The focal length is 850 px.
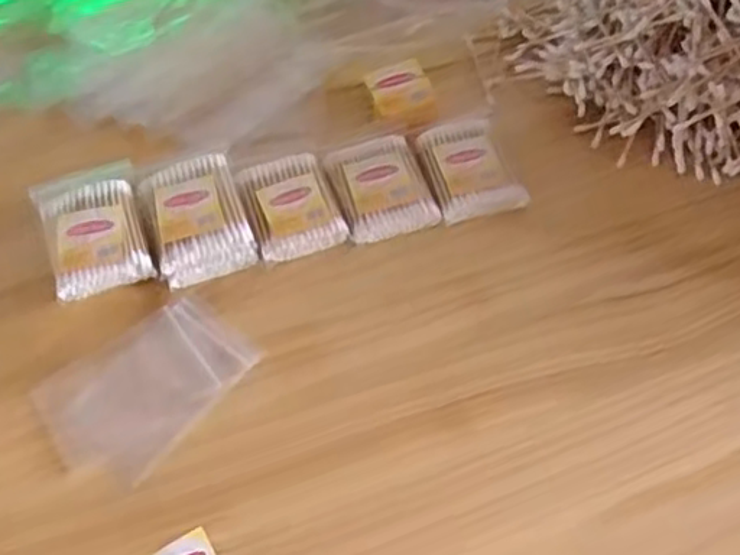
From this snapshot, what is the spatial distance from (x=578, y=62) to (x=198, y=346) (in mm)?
320

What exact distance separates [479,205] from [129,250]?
0.222 meters

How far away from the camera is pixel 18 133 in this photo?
0.581m

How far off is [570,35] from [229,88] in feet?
0.808

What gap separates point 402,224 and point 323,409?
0.134m

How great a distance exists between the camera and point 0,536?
1.474ft

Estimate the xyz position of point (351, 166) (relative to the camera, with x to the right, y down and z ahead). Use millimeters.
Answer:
(-12, -74, 569)

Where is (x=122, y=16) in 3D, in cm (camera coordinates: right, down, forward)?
(-19.0, -20.0, 64.8)

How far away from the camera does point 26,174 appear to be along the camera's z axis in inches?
22.12

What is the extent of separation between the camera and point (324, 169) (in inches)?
22.40

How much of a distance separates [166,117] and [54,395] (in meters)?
0.209

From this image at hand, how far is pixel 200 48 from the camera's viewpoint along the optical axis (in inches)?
24.05

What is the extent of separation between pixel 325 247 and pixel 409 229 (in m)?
0.055

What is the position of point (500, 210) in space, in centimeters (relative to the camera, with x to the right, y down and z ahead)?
(8.4, -4.3, 54.7)

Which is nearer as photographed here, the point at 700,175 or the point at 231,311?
the point at 231,311

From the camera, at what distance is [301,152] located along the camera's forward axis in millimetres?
575

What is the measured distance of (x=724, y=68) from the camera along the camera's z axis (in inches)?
22.11

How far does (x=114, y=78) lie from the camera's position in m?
0.606

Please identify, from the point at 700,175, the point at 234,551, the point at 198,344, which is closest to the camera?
the point at 234,551

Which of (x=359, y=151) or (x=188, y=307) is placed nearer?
(x=188, y=307)

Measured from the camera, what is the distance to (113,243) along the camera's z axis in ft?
1.695

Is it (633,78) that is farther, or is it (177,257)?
(633,78)

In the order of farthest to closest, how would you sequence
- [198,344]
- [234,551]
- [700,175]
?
[700,175], [198,344], [234,551]
